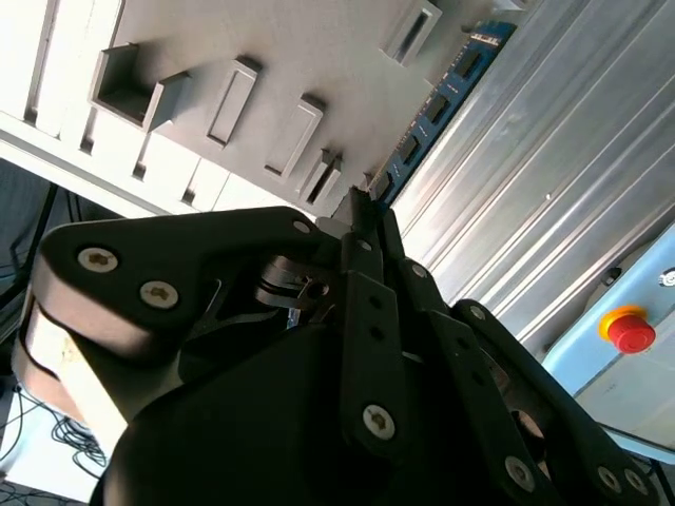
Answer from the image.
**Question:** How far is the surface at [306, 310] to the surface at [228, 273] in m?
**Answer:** 0.026 meters

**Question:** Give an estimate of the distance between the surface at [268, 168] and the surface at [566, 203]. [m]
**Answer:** 0.227 meters

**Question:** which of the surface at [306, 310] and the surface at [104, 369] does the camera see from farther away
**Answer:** the surface at [306, 310]

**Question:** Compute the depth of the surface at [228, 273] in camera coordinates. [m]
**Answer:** 0.097 meters

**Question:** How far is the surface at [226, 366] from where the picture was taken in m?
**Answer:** 0.071 meters

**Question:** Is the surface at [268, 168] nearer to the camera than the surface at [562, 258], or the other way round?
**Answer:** the surface at [268, 168]

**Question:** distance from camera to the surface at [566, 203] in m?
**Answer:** 0.318 meters

